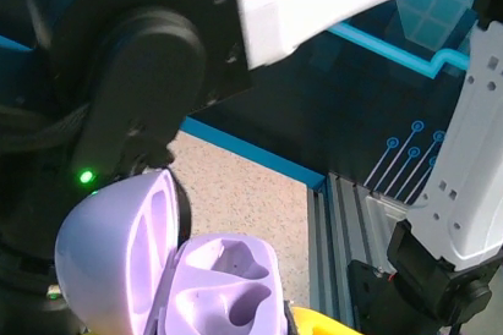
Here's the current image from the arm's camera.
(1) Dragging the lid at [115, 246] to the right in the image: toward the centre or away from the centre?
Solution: toward the centre
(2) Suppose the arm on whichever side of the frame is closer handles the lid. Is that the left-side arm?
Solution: yes
